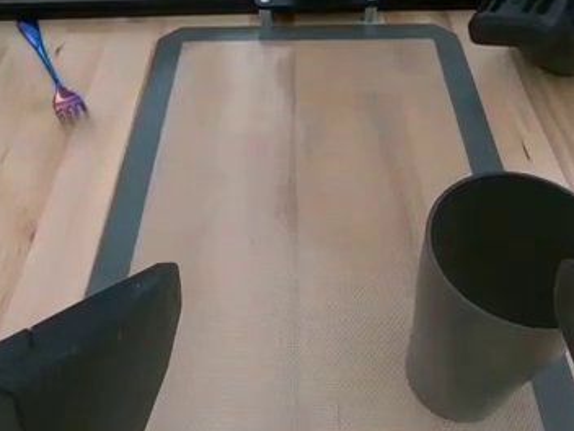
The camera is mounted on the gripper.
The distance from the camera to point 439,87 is 46 centimetres.
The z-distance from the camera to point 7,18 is 54 centimetres.
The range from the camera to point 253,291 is 34 centimetres.
